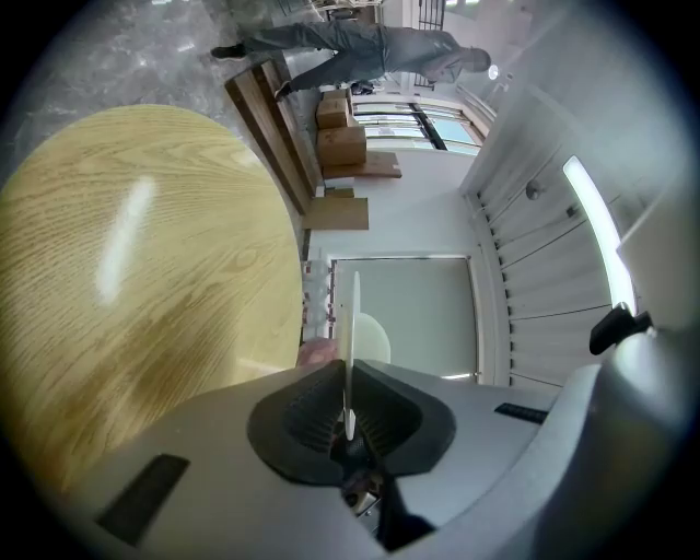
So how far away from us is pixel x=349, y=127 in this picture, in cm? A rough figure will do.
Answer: About 195 cm.
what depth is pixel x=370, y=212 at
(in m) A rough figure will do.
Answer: Depth: 2.41 m.
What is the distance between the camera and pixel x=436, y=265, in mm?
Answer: Roughly 2266 mm from the viewpoint.
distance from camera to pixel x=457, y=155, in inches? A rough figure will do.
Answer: 102 in from the camera.
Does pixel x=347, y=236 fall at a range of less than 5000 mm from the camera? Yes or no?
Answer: Yes
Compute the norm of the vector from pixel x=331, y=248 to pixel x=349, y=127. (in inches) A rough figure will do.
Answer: Roughly 75 in in a straight line.
